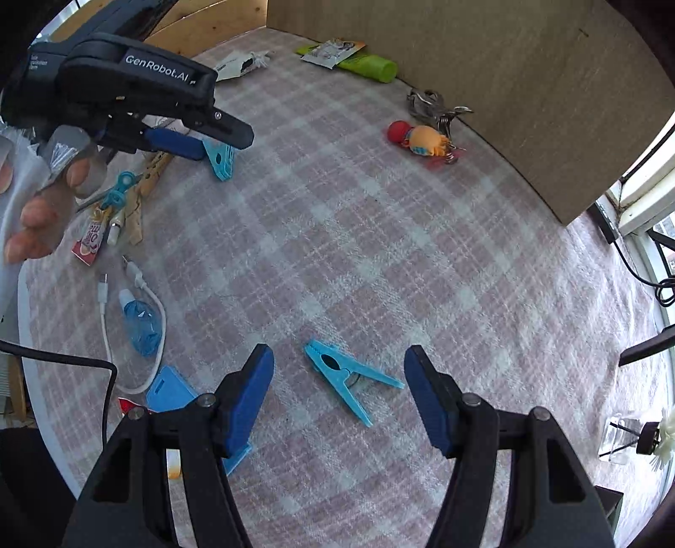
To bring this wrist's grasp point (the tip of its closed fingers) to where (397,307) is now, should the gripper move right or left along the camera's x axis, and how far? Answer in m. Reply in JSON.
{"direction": "right", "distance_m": 0.033}

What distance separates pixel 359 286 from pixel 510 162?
17.6 cm

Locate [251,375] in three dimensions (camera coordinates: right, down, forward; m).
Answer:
(-0.033, 0.036, 0.091)

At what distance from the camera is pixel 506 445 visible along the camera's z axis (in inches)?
2.34

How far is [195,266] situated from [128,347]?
0.281ft

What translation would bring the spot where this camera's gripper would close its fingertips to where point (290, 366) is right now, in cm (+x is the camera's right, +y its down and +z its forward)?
(-2.8, 1.1, 0.8)

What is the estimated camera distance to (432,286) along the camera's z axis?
0.147 metres

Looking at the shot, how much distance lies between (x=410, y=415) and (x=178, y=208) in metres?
0.216

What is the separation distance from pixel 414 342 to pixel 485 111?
201mm

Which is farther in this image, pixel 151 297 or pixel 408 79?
pixel 408 79

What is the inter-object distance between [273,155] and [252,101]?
0.094 m

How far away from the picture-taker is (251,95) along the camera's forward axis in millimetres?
208

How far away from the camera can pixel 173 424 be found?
0.208 ft

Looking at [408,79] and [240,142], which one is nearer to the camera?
[240,142]

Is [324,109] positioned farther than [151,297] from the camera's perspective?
Yes

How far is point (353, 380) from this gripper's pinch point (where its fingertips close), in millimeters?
20

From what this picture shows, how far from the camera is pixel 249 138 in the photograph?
152mm

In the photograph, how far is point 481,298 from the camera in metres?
0.144

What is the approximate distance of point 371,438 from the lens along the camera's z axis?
125 mm

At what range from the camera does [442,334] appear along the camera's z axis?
0.139 m

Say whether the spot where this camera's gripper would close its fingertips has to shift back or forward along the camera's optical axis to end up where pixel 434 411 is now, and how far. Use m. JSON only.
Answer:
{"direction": "back", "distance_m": 0.052}

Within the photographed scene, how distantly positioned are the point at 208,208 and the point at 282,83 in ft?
0.547

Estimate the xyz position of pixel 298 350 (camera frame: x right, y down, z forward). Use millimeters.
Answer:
(-22, 38, 140)

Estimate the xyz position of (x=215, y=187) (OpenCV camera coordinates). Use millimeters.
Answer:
(-94, -71, 173)

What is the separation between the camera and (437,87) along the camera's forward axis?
182 mm

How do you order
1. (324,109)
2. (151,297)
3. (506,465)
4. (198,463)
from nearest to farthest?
(198,463) → (506,465) → (151,297) → (324,109)

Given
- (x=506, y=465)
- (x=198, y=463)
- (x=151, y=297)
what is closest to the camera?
(x=198, y=463)
